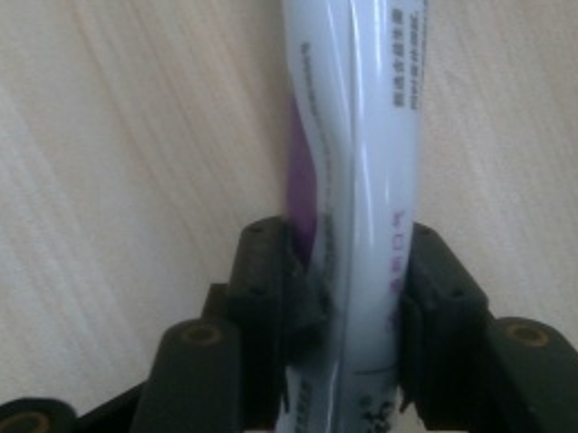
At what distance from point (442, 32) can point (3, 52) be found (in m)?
0.10

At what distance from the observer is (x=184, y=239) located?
11.5 centimetres

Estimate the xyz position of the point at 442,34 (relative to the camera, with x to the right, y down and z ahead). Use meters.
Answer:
(0.034, -0.041, 0.108)

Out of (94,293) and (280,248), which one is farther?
(94,293)

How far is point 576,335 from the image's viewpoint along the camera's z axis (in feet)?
0.39

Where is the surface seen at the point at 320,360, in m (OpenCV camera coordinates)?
(0.005, 0.024, 0.081)

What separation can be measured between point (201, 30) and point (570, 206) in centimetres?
9.5

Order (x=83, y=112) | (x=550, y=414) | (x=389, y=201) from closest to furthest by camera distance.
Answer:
(x=550, y=414)
(x=389, y=201)
(x=83, y=112)

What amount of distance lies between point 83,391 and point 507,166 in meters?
0.12

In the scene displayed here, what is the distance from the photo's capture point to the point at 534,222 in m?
0.12

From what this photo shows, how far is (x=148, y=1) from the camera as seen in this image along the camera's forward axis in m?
0.11

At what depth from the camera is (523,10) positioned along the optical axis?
10.8 centimetres

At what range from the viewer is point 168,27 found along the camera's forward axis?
107 millimetres

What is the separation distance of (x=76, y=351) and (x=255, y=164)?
0.209ft

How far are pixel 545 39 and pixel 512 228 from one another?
0.04 m

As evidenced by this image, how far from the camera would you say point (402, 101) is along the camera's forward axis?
71 mm

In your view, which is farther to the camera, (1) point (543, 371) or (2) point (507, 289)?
(2) point (507, 289)

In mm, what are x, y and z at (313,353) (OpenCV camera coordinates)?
(4, 23, 82)

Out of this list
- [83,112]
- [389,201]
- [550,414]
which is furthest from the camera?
[83,112]

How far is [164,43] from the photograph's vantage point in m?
0.11

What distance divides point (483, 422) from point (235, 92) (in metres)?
0.08

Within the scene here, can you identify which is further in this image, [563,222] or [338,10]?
[563,222]

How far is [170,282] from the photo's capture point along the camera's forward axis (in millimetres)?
116
